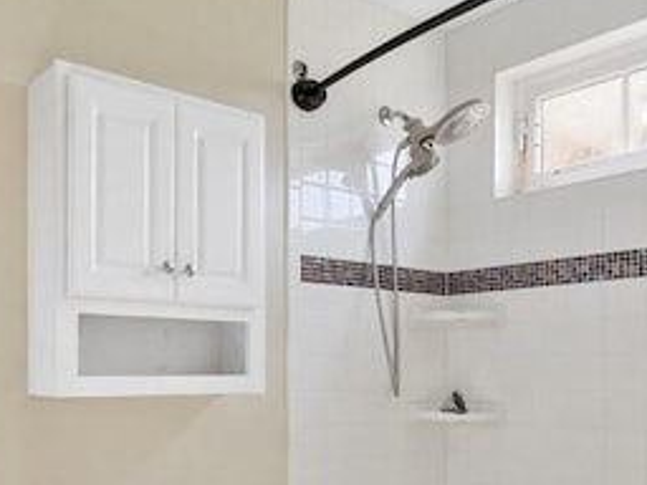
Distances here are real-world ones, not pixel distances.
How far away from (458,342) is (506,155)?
65 centimetres

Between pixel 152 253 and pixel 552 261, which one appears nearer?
pixel 152 253

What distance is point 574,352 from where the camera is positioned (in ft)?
8.13

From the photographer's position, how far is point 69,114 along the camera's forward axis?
1619 mm

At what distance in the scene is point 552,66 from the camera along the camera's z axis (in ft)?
9.13

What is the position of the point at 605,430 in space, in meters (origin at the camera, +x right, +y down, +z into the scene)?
(0.80, 0.56, 2.39)

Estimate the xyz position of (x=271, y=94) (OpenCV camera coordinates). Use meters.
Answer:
(-0.17, -0.42, 2.30)

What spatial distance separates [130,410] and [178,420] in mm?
153

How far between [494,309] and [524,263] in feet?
0.56

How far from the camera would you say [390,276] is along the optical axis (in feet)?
8.50

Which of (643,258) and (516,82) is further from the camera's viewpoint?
(516,82)

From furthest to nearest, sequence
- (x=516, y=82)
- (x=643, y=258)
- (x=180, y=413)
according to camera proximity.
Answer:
(x=516, y=82) → (x=643, y=258) → (x=180, y=413)

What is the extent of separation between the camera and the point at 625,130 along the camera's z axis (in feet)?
8.62

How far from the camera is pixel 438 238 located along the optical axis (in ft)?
9.26

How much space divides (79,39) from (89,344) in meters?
0.74

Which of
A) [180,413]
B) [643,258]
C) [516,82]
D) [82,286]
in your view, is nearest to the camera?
[82,286]

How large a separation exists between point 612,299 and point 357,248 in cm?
74

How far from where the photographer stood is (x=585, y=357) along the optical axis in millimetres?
2455

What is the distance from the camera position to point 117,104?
66.2 inches

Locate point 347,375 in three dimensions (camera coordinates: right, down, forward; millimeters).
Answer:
(63, 413, 2386)

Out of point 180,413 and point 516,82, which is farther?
point 516,82

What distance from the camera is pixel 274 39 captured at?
7.65 ft
